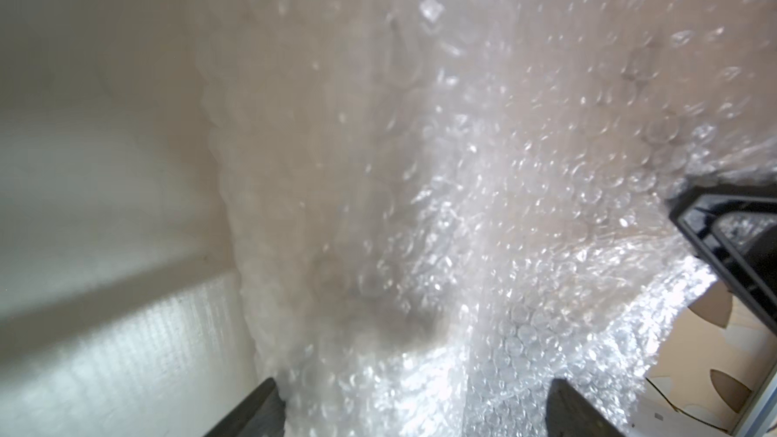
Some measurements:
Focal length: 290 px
<question>how much the gripper must go left-right, up-down and front-back for touching the bubble wrap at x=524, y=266?</question>
<answer>Right by 4.9 centimetres, up by 1.3 centimetres and forward by 4.9 centimetres</answer>
